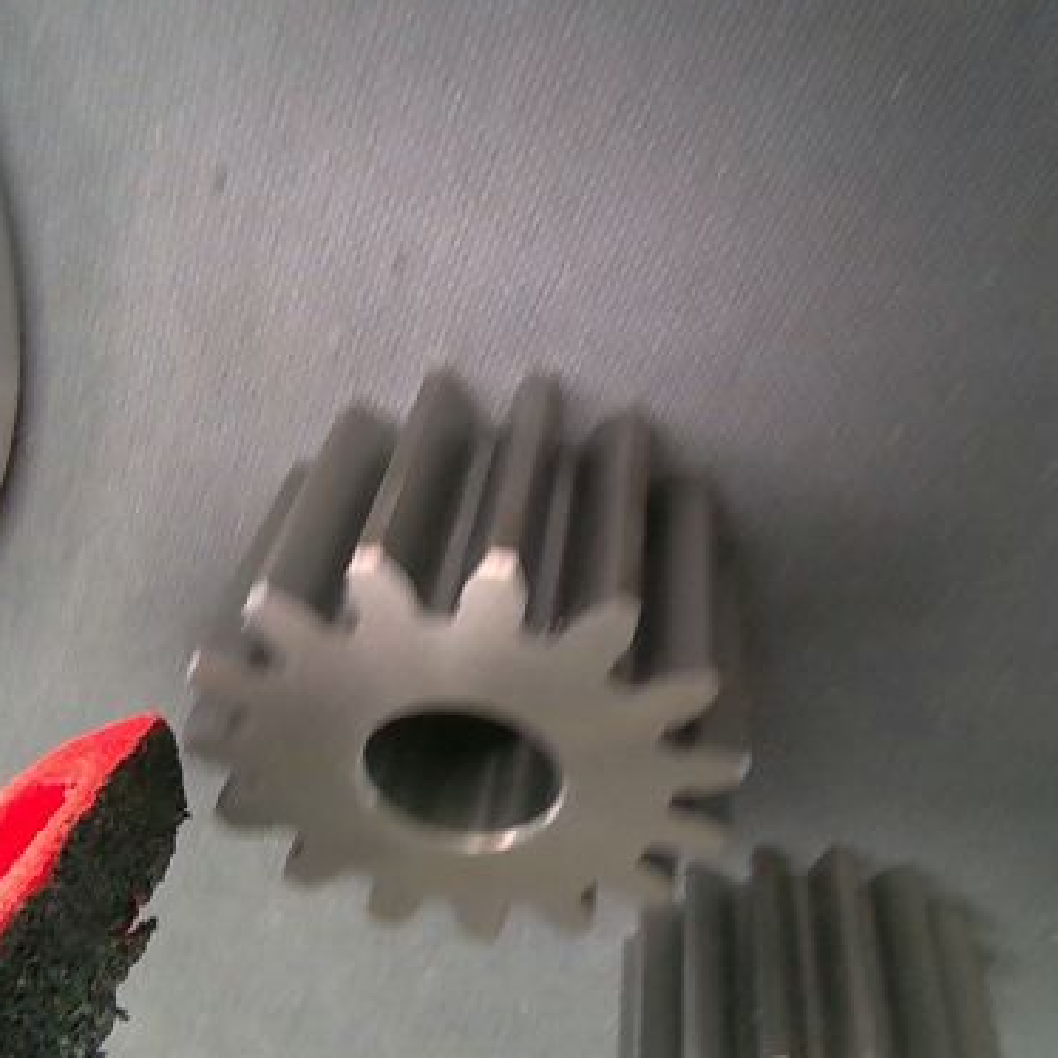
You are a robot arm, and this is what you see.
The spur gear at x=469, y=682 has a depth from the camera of 8 cm.
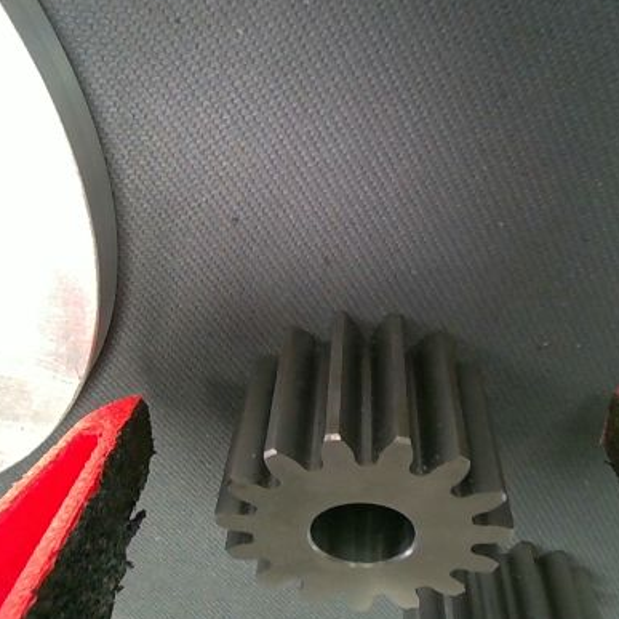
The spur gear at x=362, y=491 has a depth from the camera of 8 cm.
